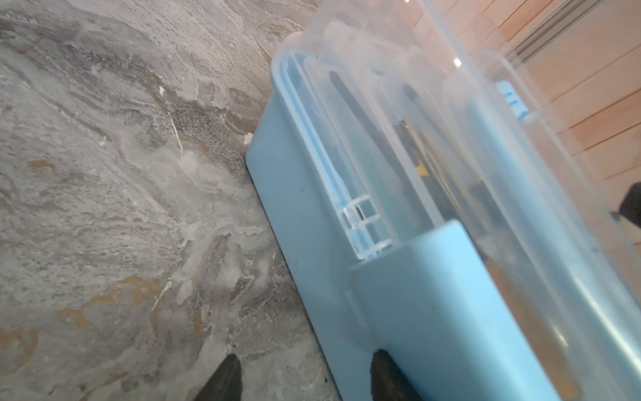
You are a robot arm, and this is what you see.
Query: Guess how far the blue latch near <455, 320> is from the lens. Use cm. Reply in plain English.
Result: From where the picture was taken, the blue latch near <455, 320> is about 6.6 cm away.
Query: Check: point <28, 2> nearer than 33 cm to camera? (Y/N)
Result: Y.
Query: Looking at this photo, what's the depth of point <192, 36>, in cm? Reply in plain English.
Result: Looking through the camera, point <192, 36> is about 21.1 cm away.
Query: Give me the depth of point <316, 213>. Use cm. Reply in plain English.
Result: Seen from the camera, point <316, 213> lies at a depth of 13.1 cm.
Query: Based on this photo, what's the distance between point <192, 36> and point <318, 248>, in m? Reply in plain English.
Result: distance from point <192, 36> to point <318, 248> is roughly 0.194 m
